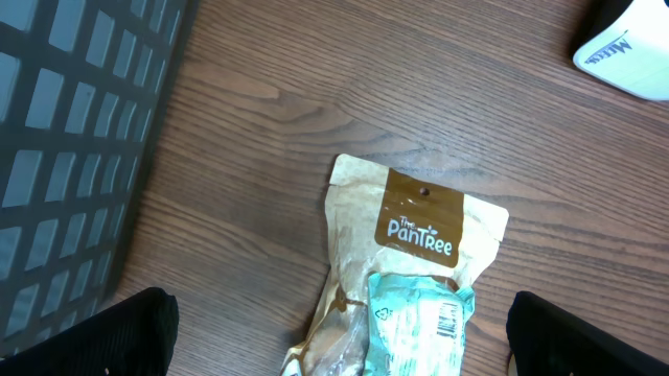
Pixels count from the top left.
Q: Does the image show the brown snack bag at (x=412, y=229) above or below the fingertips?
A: above
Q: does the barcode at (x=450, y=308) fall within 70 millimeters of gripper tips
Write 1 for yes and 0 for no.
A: 0
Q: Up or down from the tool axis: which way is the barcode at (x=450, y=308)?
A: down
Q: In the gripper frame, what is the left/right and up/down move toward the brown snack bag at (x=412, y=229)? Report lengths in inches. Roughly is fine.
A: 2 inches right and 3 inches down
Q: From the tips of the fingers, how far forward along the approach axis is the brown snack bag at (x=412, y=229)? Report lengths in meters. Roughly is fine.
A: 0.15 meters
